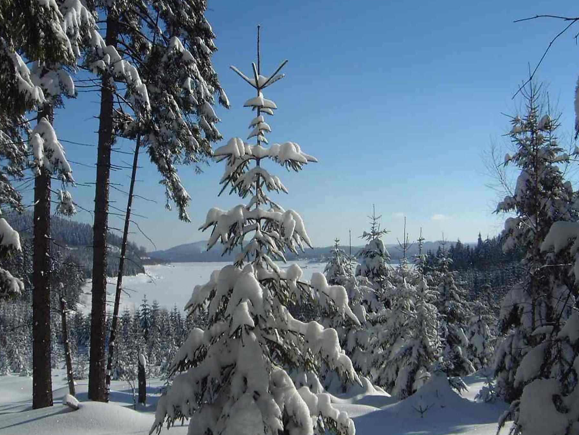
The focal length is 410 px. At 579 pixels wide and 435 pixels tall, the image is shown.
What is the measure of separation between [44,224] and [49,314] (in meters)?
1.82

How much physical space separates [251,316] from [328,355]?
919 mm

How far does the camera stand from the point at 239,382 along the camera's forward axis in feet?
13.1

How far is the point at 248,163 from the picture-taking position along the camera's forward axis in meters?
4.57

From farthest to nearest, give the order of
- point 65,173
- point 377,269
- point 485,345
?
point 485,345
point 377,269
point 65,173

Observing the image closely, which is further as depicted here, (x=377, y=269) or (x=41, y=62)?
(x=377, y=269)

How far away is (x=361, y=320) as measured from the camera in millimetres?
17747

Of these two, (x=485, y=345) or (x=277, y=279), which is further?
(x=485, y=345)

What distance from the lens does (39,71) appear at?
7.20 meters

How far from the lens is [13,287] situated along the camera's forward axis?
185 inches

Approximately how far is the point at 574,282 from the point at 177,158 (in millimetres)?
9128

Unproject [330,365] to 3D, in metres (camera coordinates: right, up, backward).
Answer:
(0.41, -1.49, -4.20)

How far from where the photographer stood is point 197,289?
4334mm

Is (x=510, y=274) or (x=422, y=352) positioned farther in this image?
(x=510, y=274)

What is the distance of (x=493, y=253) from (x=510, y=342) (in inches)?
3041

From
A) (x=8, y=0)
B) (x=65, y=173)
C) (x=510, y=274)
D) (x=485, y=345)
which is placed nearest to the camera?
(x=8, y=0)

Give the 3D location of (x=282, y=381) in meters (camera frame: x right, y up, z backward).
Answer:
(-0.07, -1.61, -4.08)

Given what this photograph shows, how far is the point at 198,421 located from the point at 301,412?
102 cm

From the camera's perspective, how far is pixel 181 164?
36.6ft

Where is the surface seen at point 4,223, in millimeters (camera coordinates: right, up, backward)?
(-3073, -62, -4408)

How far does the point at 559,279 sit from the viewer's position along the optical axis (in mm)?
9876

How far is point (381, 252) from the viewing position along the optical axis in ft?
72.4

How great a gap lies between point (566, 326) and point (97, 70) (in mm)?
8192
